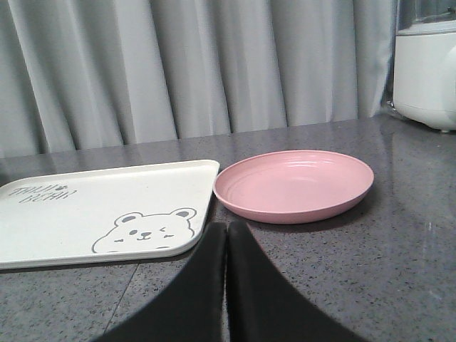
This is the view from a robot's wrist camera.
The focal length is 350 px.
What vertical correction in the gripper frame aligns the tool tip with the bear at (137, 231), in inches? Down: 6.2 inches.
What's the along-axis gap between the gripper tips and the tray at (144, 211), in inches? 12.1 inches.
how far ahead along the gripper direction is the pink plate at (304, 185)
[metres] 0.325 metres.
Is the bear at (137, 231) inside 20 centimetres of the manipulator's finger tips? No.
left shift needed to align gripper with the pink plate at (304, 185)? No.
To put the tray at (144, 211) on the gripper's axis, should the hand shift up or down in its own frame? Down.
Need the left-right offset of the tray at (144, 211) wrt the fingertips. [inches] Left: 4.1 inches.
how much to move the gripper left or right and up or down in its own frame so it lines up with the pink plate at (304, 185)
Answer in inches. Right: 4.2 inches and down: 5.1 inches.
